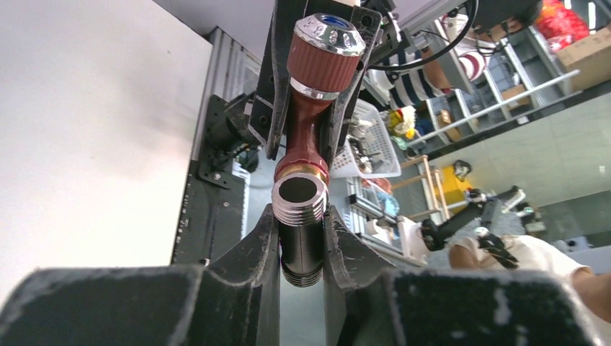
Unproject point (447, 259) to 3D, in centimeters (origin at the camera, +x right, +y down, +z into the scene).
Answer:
(55.6, 33.8, 121.7)

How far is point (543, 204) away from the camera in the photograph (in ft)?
13.666

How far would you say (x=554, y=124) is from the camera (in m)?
3.646

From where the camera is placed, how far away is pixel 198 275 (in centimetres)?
3.4

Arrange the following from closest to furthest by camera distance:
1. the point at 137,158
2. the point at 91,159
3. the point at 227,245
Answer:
the point at 91,159 → the point at 137,158 → the point at 227,245

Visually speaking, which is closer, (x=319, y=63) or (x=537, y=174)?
(x=319, y=63)

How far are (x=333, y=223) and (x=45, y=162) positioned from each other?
1.417ft

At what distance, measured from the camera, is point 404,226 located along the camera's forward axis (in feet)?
3.459

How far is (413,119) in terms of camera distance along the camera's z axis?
3.665 meters

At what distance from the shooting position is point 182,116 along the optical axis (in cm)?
57.2

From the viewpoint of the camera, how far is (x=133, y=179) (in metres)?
0.460

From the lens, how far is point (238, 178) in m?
0.618

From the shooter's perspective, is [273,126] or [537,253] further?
[537,253]

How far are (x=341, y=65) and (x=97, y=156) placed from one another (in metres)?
0.420

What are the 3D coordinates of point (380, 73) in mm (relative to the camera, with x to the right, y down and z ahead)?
(344, -468, 1441)

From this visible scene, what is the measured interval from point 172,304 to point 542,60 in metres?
4.705

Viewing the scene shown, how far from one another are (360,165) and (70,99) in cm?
77.2
